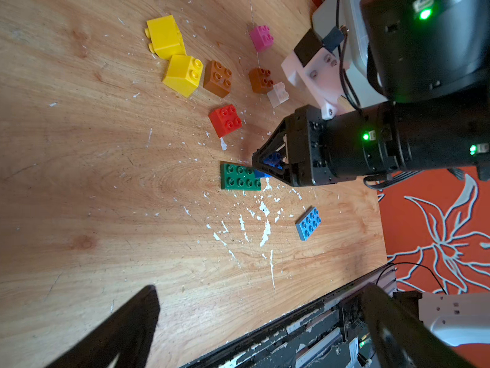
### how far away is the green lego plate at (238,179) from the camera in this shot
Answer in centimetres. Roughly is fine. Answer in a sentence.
Seen from the camera, the green lego plate lies at a depth of 28 cm.

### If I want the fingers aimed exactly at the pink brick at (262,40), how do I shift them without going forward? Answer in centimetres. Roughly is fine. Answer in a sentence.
Aligning the claw with the pink brick at (262,40) in the gripper's frame takes 1 cm right and 13 cm up.

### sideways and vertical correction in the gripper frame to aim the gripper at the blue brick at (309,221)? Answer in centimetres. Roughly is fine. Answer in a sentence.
The sideways and vertical offset from the gripper's axis to the blue brick at (309,221) is 9 cm right and 15 cm down.

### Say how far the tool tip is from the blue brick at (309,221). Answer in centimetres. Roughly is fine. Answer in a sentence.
The blue brick at (309,221) is located 30 cm from the end effector's fingertips.

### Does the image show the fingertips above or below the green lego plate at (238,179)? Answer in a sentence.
The fingertips appear below the green lego plate at (238,179) in the image.

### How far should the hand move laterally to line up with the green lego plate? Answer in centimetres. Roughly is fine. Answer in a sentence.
The lateral move that lines the hand up with the green lego plate is 3 cm left.

